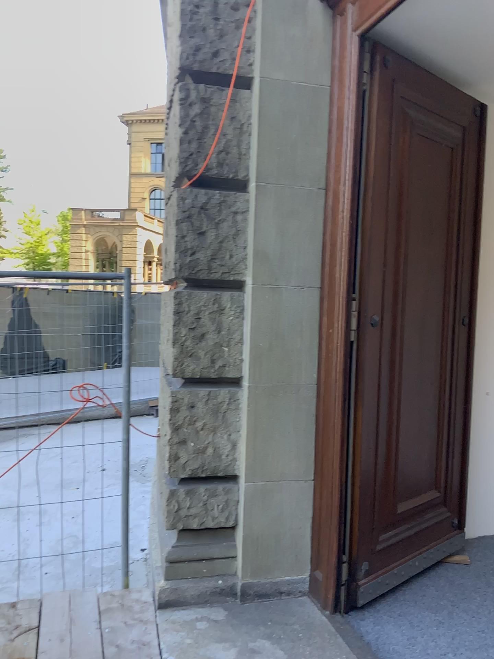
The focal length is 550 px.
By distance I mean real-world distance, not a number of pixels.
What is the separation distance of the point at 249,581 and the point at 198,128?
2.36 meters

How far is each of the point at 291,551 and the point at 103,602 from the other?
1008mm

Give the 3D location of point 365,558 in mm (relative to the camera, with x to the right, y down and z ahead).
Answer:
(619, 1224, 2836)

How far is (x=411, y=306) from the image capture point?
299 cm

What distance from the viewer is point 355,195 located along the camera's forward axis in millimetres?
2715

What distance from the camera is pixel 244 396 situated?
2822 mm

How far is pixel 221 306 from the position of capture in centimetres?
281

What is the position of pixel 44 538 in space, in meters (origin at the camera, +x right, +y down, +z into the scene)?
(-1.48, 1.58, 4.00)

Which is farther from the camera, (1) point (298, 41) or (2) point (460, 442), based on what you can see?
(2) point (460, 442)

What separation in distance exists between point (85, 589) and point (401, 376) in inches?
84.1

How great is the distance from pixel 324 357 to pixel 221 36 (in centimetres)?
169

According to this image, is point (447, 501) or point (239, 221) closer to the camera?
point (239, 221)

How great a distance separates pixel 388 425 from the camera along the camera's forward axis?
2.90 m

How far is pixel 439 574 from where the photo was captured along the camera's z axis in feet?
10.7

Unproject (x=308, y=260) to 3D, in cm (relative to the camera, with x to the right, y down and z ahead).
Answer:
(32, -32, 283)

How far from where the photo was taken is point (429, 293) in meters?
3.13

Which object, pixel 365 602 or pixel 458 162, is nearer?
pixel 365 602

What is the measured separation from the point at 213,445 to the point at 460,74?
98.8 inches

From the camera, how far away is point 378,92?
8.85ft

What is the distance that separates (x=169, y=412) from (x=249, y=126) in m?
1.52

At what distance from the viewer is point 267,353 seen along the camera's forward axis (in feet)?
9.24
